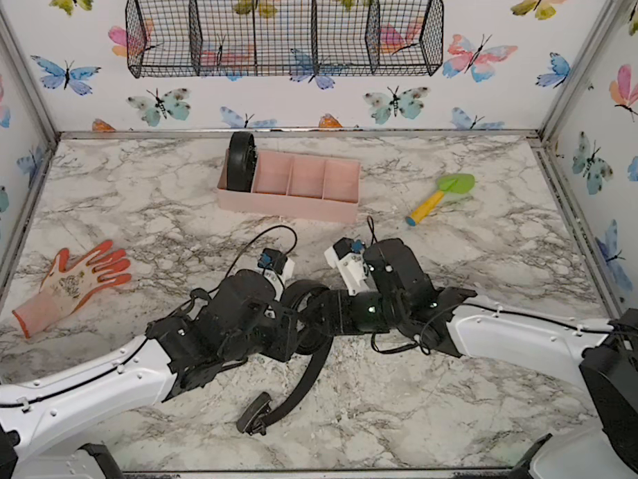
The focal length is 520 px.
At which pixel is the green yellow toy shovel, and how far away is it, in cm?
(454, 184), 111.7 cm
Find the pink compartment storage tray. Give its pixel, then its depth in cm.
(295, 184), 114.4 cm
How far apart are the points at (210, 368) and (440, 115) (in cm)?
88.6
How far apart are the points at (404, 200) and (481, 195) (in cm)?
16.8
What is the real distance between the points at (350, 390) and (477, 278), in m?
0.334
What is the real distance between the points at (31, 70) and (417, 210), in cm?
87.4
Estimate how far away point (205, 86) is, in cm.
119.5
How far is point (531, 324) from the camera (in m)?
0.554
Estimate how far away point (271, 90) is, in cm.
121.2
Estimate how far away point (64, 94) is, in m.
1.183
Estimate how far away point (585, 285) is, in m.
0.988
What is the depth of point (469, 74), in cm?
116.1
